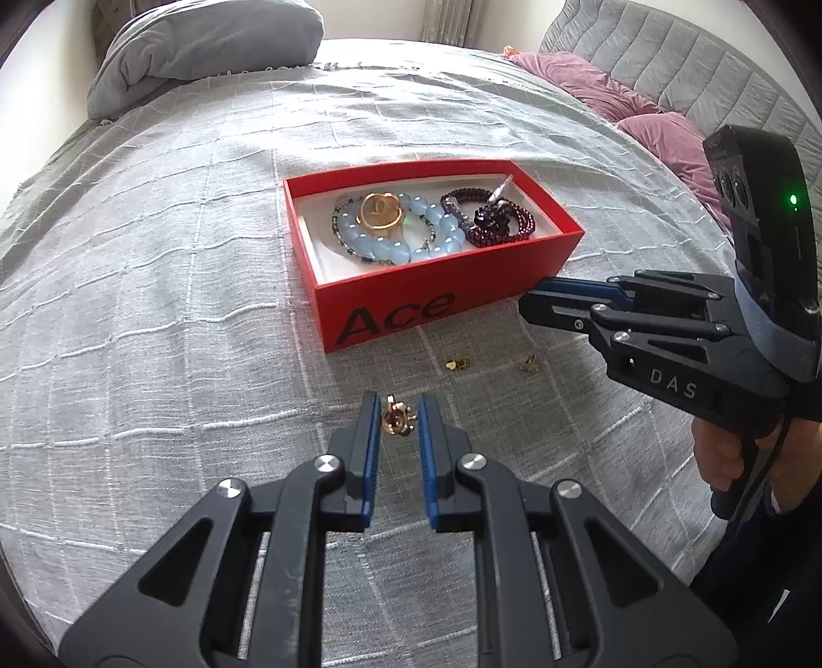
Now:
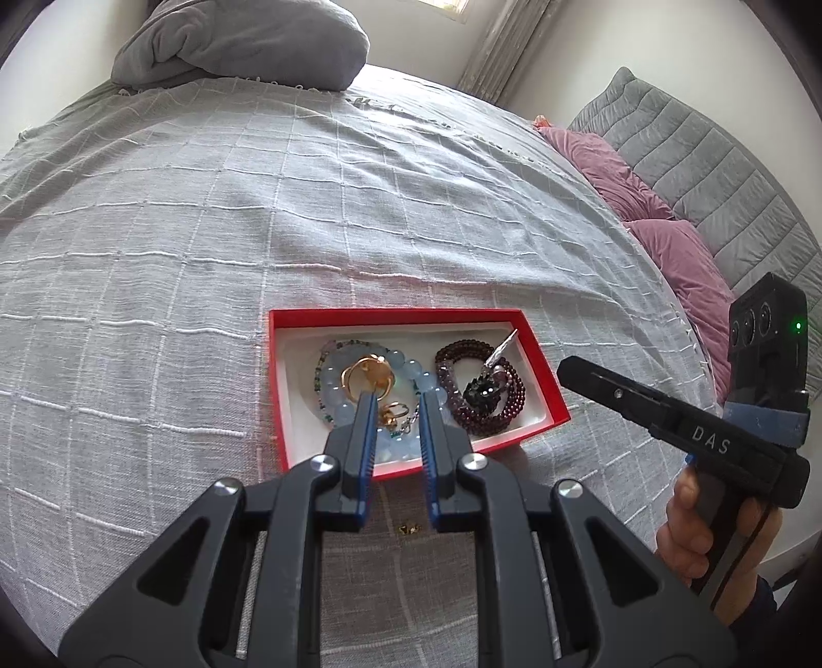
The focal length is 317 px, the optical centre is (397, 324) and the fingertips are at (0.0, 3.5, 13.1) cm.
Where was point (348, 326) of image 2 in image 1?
[356, 186]
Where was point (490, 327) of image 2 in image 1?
[487, 177]
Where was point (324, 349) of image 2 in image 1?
[338, 204]
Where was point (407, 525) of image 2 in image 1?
[454, 359]
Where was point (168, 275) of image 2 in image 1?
[190, 214]
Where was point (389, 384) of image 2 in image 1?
[400, 212]
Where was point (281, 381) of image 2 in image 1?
[303, 233]
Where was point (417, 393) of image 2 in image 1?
[429, 224]
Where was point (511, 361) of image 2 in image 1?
[514, 200]
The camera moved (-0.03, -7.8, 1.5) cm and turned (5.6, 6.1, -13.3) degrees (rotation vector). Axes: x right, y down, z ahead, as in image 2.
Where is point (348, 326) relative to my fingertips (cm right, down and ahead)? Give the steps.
In image 1: (356, 186)
Lens distortion: too large to triangulate
Estimated depth ≈ 18.1 cm
Right of the camera = (x − centre x) × depth ÷ focal length = (348 − 397) × 18.1 ÷ 317 = -2.8 cm
Down from the camera = (y − centre y) × depth ÷ focal length = (326 − 324) × 18.1 ÷ 317 = 0.1 cm
Offset = (right, down, depth) − fingertips = (-2.8, 0.1, 18.1) − (0.0, 3.5, 13.1) = (-2.8, -3.4, 5.0) cm
Between the fingers? no
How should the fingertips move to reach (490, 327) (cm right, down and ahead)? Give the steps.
In image 1: (487, 177)
Lens distortion: too large to triangulate
Estimated depth ≈ 22.2 cm
Right of the camera ≈ 6.7 cm
Down from the camera ≈ 0.2 cm
Offset = (right, down, depth) − fingertips = (6.7, 0.2, 22.2) − (0.0, 3.5, 13.1) = (6.7, -3.3, 9.1) cm
Between the fingers? no
